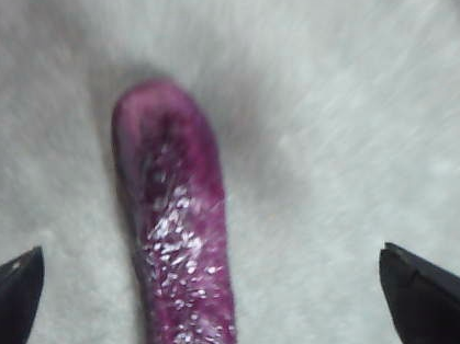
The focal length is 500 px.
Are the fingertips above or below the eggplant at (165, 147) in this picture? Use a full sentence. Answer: The fingertips appear below the eggplant at (165, 147) in the picture.
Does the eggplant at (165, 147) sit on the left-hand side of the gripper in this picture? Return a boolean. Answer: true
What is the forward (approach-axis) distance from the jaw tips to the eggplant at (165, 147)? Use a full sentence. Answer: To be level with the eggplant at (165, 147), the gripper must still advance 6.5 cm.
